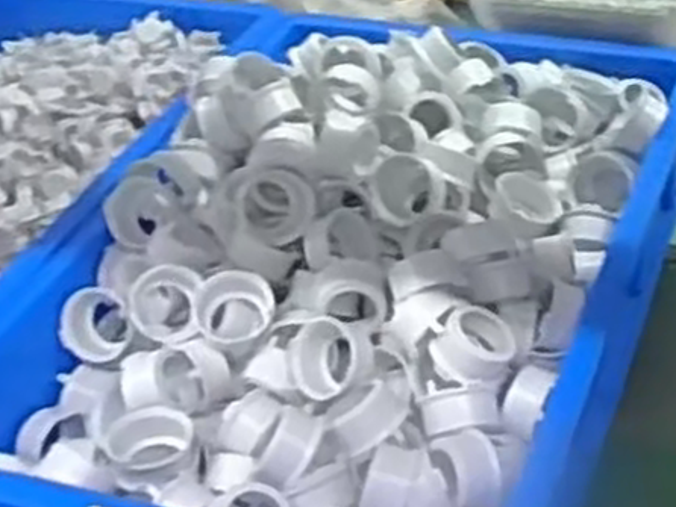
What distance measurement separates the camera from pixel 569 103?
3.000 ft

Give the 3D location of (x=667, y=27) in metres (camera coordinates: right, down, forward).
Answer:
(0.289, -0.198, 0.980)

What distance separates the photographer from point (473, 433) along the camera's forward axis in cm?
68.4

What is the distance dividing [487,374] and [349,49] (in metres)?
0.35

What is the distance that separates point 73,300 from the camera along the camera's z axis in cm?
86.6

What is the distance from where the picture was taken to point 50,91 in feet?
3.66

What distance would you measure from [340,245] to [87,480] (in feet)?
0.79

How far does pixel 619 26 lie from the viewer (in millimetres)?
990

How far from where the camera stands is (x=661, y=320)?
893mm

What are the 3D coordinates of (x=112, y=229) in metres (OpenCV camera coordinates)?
(-0.167, -0.018, 0.900)

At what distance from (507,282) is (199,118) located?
31.1 centimetres

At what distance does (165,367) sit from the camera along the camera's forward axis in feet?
2.60

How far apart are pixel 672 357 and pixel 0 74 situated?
69.5cm

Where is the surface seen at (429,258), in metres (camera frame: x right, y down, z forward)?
(0.062, 0.003, 0.760)

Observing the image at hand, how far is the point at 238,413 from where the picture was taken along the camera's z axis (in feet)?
2.48

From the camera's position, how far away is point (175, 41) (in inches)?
44.71

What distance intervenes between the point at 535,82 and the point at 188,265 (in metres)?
0.34
